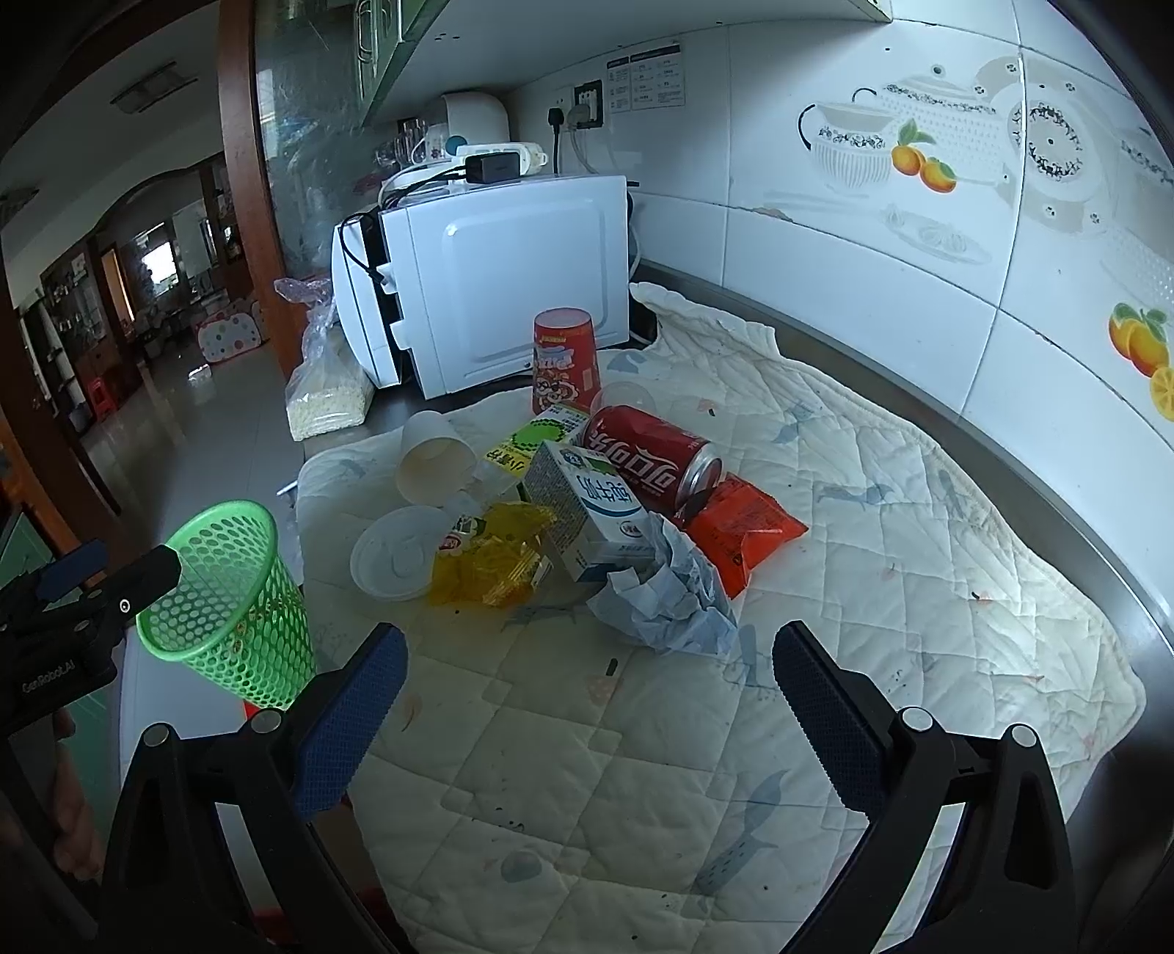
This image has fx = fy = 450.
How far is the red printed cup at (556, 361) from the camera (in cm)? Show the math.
Real size: about 6.4 cm
Edges: (533, 361), (597, 361)
Size in pixels = 597 - 533 = 64 px
Distance = focal length * real size / size in pixels = 450 * 6.4 / 64 = 45.0 cm
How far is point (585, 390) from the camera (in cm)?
44.7
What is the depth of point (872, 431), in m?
0.355
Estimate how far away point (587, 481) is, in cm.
32.2
